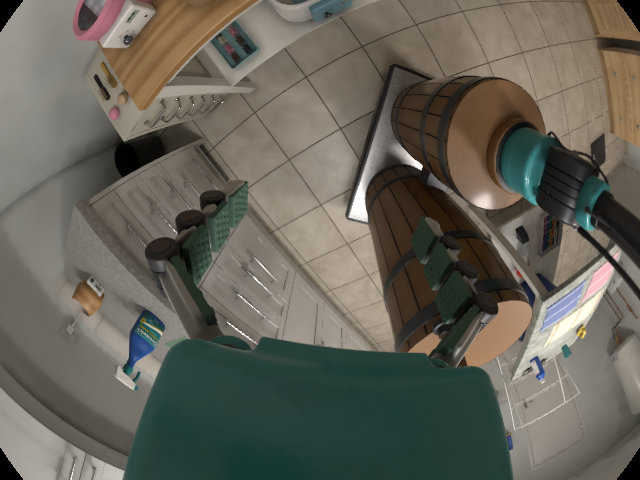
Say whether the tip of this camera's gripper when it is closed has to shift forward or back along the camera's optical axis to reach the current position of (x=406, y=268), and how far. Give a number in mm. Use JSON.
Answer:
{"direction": "forward", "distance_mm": 383}

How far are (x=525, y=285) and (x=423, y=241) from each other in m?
1.814

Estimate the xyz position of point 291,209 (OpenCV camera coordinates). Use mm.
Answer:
(-175, -187, 1392)

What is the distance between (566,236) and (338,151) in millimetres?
2370

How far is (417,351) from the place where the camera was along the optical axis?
1.367ft

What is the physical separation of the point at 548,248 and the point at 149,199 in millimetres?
2280

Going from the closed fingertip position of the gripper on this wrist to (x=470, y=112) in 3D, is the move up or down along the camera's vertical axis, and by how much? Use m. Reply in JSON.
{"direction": "up", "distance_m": 0.271}

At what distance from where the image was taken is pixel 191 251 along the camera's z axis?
0.082m

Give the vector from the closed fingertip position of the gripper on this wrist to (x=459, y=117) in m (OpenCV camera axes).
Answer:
(0.303, -0.256, 0.250)

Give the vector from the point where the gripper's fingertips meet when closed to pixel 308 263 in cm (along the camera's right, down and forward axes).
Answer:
(-9.2, 18.5, 148.1)

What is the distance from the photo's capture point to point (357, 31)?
78.9 cm

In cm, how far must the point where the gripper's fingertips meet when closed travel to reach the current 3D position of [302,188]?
120.0

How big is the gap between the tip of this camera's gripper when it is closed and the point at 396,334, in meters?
0.455

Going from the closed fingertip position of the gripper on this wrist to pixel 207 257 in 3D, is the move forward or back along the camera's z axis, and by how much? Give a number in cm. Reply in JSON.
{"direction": "back", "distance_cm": 4.9}

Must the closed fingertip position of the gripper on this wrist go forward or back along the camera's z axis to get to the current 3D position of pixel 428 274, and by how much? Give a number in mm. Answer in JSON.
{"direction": "back", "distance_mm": 23}

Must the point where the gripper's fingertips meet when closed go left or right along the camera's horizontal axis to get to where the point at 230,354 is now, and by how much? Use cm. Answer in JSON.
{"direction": "left", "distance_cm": 2.8}

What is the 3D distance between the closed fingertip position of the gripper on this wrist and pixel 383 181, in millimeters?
857

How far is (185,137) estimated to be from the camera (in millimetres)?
1135

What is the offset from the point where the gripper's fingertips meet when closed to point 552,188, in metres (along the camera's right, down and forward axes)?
(0.421, -0.077, 0.113)

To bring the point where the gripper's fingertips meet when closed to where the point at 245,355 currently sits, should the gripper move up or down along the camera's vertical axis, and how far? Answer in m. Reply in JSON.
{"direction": "down", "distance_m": 0.042}
